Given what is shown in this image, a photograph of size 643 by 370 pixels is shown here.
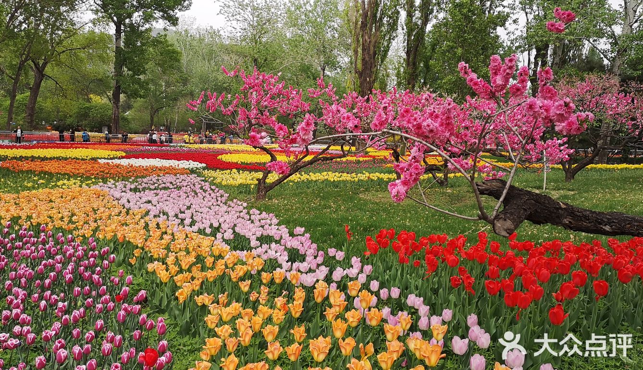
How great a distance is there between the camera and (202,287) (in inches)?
129

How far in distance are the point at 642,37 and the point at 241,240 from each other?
22.6 m

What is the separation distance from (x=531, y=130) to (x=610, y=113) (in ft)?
48.8

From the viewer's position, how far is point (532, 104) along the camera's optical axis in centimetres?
304

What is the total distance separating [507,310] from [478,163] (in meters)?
11.7

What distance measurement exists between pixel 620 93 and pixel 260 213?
18105 millimetres

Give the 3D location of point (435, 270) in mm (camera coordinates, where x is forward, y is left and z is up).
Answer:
(3637, -1033, -776)

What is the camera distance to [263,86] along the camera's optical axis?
36.7 ft

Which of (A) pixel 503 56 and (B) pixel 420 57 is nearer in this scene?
(B) pixel 420 57

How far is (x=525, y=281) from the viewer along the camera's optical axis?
106 inches

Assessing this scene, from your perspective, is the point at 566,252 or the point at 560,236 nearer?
the point at 566,252

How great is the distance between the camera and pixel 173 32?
66.2 meters

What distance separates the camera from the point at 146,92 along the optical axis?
32.2 metres

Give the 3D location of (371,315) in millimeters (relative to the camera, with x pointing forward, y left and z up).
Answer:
(2309, -289, -752)

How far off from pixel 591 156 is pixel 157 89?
46.6 m

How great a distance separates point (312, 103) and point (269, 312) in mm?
40370

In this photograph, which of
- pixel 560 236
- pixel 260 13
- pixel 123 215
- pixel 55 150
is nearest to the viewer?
pixel 123 215

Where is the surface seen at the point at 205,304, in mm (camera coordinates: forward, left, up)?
(2936, 848, -876)

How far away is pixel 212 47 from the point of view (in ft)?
170

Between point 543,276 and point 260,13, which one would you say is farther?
point 260,13

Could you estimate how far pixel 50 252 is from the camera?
155 inches

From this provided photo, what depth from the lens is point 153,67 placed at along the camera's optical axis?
47.8 metres

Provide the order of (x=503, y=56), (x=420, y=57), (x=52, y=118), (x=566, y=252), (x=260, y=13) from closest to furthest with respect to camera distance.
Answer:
(x=566, y=252)
(x=420, y=57)
(x=503, y=56)
(x=260, y=13)
(x=52, y=118)
